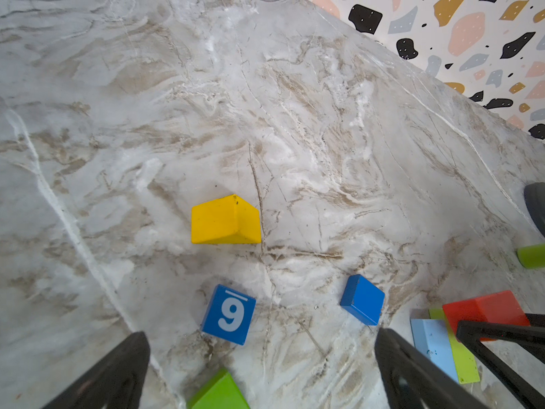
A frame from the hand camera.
Question: how far forward must the claw go to be level with the light blue wooden brick at (430, 330)
(in mm) Reply in plain English.
Answer: The along-axis distance from the fingertips to the light blue wooden brick at (430, 330) works out to 84 millimeters.

Question: how do i move the hand so it points straight at the green cube at (219, 395), left/right and up/down
(in mm) Reply in plain English.
Answer: Relative to where the gripper currently aims, the green cube at (219, 395) lies 27 millimeters to the left and 68 millimeters down.

Question: Horizontal alignment with the light blue wooden brick at (430, 330) requires moving which way, left or right? Reply in plain English.
Answer: With respect to the fingers, the light blue wooden brick at (430, 330) is located on the right.

Question: Along the approach vector, what's the offset from the TCP to the green cube at (219, 395)? (in mm) Reply in plain English.
Answer: The fingertips would come level with the green cube at (219, 395) after a forward move of 19 millimeters.

Question: Depth of the lime green wooden brick at (464, 358) from the viewer? (in mm) Reply in plain English.
Answer: The range from the camera to the lime green wooden brick at (464, 358) is 218 millimeters.

Question: What's the horizontal offset of the lime green wooden brick at (464, 358) from the tool tip in this view? (in mm) Reply in plain English.
Answer: With respect to the gripper tips, the lateral displacement of the lime green wooden brick at (464, 358) is 192 millimeters to the right.

